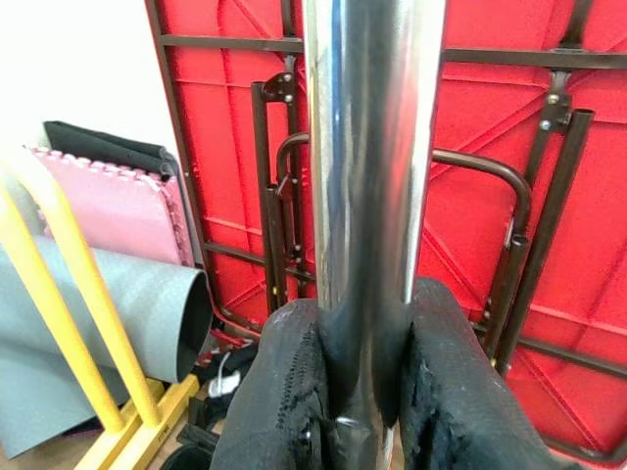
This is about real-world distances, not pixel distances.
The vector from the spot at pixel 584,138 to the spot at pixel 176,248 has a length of 83 cm.
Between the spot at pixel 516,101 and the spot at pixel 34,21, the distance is 107 cm.
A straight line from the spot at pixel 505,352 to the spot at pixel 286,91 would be 51 cm long.
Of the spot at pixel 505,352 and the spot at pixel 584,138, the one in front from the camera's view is the spot at pixel 584,138.
